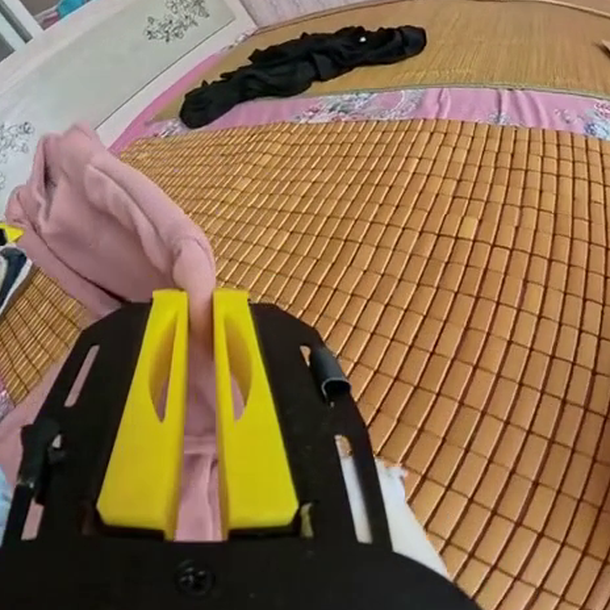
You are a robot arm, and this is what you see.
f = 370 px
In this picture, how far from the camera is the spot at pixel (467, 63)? ~0.635 m
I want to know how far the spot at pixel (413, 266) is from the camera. ~0.417 m
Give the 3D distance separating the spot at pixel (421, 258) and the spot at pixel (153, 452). ~0.399 m
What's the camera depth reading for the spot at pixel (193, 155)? ~0.794 m
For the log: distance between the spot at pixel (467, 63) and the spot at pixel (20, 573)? ~0.881 m
